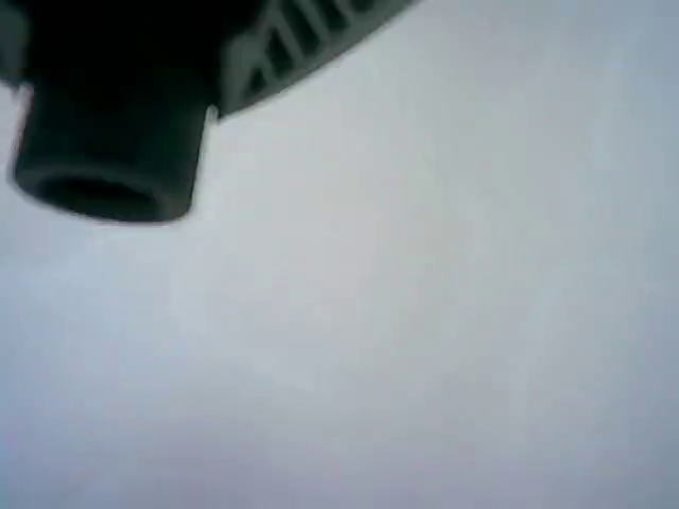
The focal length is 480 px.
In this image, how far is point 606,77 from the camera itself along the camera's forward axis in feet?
0.669

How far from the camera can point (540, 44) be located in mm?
201

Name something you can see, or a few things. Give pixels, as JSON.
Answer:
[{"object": "black sleeve", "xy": [106, 147]}]

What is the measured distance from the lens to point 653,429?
0.794 ft

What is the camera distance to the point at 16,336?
0.756 feet

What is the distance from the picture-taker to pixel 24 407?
239mm

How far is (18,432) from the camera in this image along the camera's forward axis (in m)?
0.242

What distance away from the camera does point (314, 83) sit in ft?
0.671
